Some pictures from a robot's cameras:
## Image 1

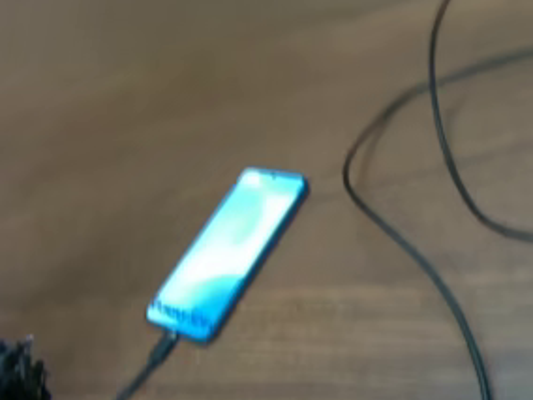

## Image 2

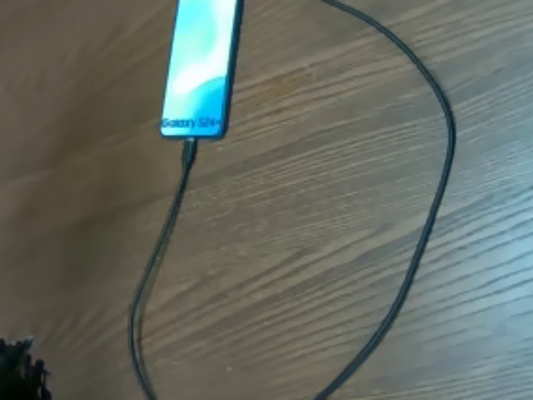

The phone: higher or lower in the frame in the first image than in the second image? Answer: lower
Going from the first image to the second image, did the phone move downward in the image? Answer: no
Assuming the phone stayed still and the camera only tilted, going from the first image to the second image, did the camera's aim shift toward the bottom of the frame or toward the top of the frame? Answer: toward the bottom of the frame
